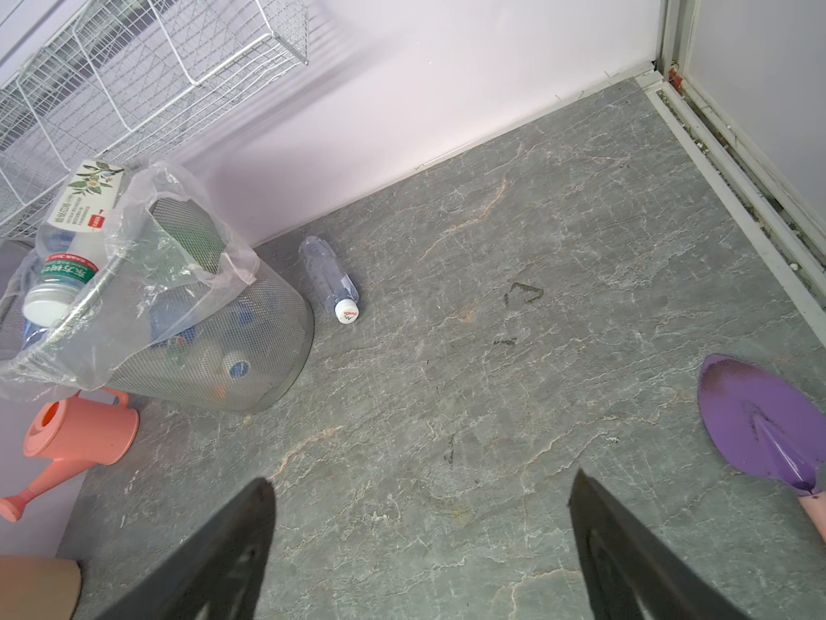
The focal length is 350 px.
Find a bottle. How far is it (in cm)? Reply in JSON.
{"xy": [332, 285], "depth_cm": 58.8}
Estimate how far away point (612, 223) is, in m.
0.435
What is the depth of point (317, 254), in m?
0.639
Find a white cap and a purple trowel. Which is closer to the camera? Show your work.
White cap: at (50, 300), depth ~ 34.1 cm
Purple trowel: at (769, 429), depth ~ 27.3 cm
Compare the depths: 27.3 < 34.1
Closer to the camera: purple trowel
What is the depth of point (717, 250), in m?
0.369
